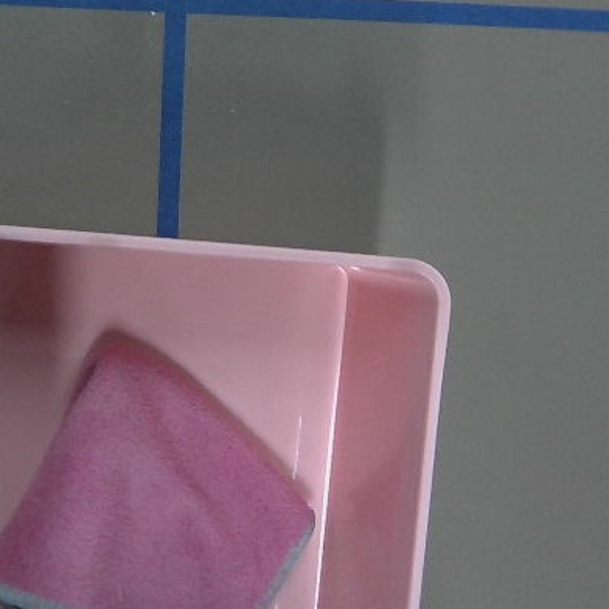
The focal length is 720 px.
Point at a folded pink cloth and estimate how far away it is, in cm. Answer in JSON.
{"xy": [143, 501], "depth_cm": 31.5}
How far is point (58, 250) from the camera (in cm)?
33.1
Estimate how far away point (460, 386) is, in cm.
34.6
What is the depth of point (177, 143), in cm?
33.3
